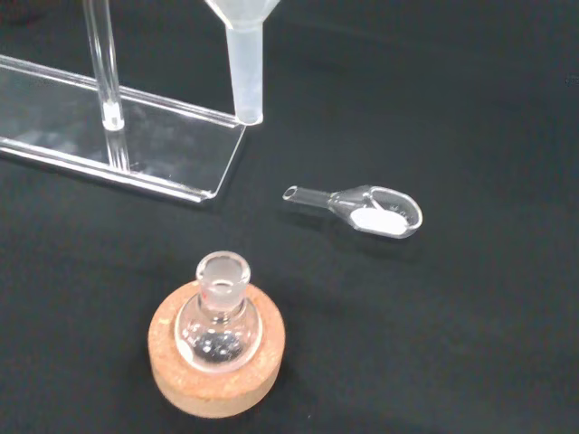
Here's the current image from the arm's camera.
Measured from the camera, point (x=120, y=30) is 53.8 cm away.
Measured from the camera, point (x=318, y=229) is 41.9 cm away.
Measured from the camera, point (x=361, y=38) is 59.0 cm away.
Measured from the camera, point (x=243, y=238) is 40.4 cm away.
